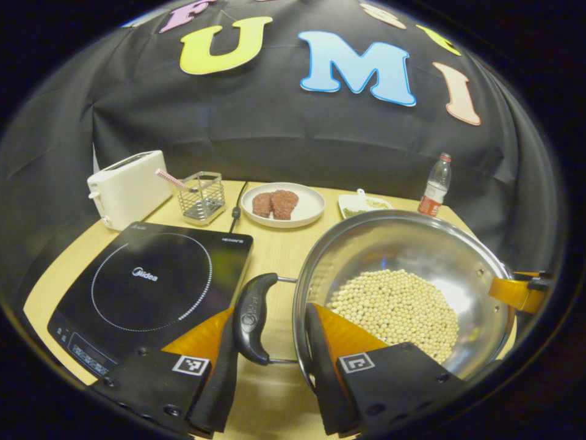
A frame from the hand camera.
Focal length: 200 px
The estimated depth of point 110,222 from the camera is 34.0 cm.
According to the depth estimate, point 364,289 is 21.3 cm from the camera.
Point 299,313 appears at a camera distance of 12.1 cm.
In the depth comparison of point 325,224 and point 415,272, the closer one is point 415,272.
